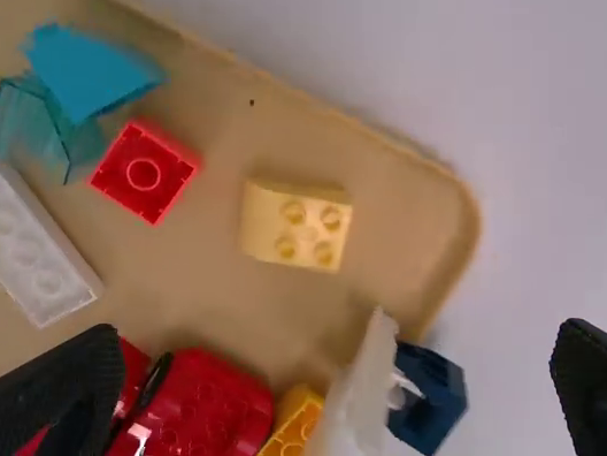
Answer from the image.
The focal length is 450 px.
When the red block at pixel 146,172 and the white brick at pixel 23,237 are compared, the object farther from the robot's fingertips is the white brick.
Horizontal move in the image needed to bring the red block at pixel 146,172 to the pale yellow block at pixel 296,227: right.
